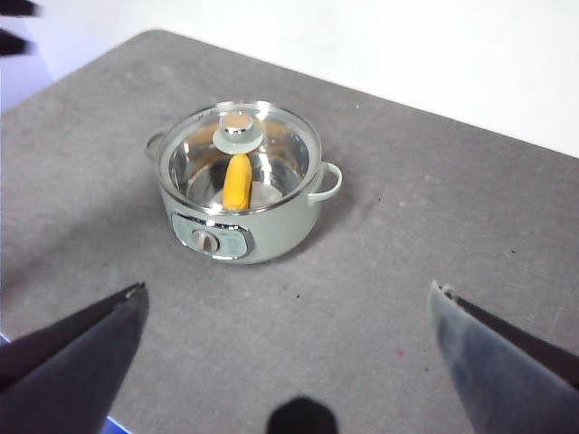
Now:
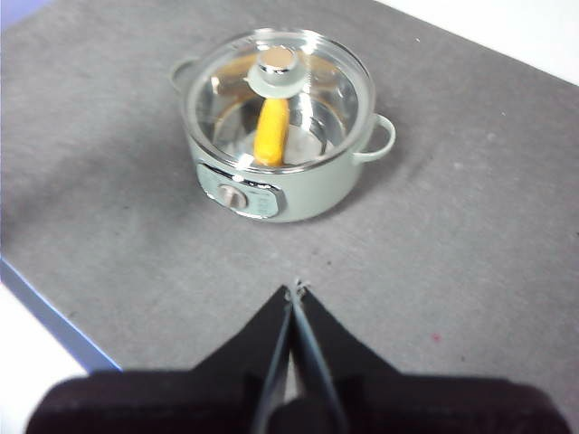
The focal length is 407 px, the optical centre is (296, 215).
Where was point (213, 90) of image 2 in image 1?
[184, 155]
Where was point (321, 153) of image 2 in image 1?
[281, 198]
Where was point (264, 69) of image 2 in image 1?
[226, 130]
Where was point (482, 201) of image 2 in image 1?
[427, 231]
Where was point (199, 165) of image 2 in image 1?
[174, 216]
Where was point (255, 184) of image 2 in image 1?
[225, 227]
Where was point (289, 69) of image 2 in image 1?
[247, 129]
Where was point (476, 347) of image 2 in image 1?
[437, 358]
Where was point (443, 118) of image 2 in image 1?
[386, 166]
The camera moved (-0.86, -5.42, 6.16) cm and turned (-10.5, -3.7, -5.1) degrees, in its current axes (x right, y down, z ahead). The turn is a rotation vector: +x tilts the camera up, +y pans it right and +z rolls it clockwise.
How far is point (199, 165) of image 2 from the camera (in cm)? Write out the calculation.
Same point in image 1: (174, 216)
Lens distortion: small
Corrected for the turn = (174, 216) rotated by (10.5, 3.7, 5.1) degrees = (204, 131)
Shift in y = 131 - 165 = -34 px
Pixels from centre = 131 - 215 = -84 px
Depth = (focal length × move down - pixels from centre × move ahead) / shift = (407 × (-5.42) - (-84) × 6.16) / (-34) = (-2205.94 - (-517.44)) / (-34) = -1688.5 / (-34) = 49.7 cm
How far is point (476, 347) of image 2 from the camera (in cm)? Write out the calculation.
Same point in image 1: (437, 358)
Lens distortion: small
Corrected for the turn = (437, 358) rotated by (10.5, 3.7, 5.1) degrees = (450, 293)
Shift in y = 293 - 347 = -54 px
Pixels from centre = 293 - 215 = 78 px
Depth = (focal length × move down - pixels from centre × move ahead) / shift = (407 × (-5.42) - 78 × 6.16) / (-54) = (-2205.94 - 480.48) / (-54) = -2686.42 / (-54) = 49.7 cm
